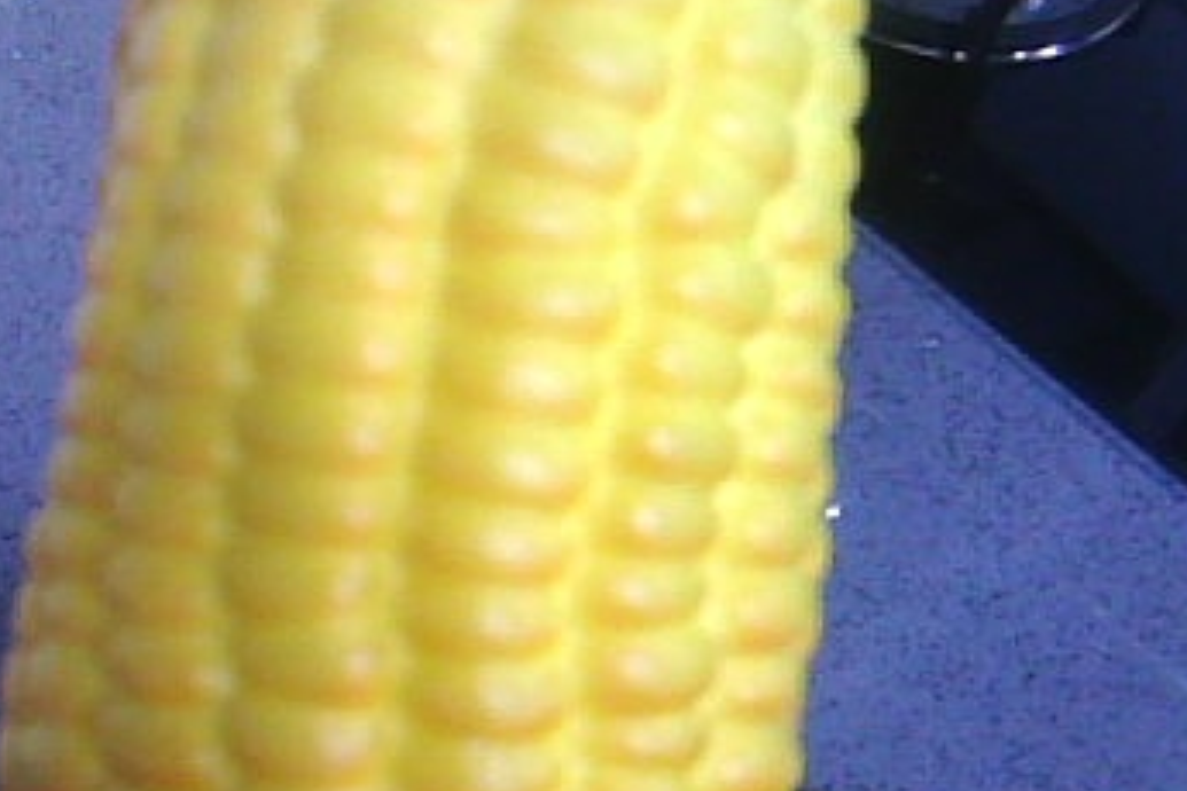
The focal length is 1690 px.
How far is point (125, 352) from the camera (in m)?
0.087
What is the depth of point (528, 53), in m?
0.081
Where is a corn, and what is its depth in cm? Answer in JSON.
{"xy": [407, 672], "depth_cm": 8.2}
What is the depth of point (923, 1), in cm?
65.5
